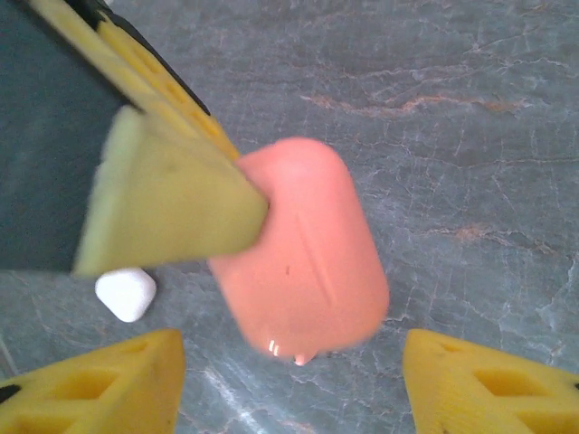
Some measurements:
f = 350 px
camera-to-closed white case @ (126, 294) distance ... 31 centimeters.
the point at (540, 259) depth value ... 22 centimeters.
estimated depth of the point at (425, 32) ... 30 centimeters.
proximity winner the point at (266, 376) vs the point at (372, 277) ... The point at (372, 277).
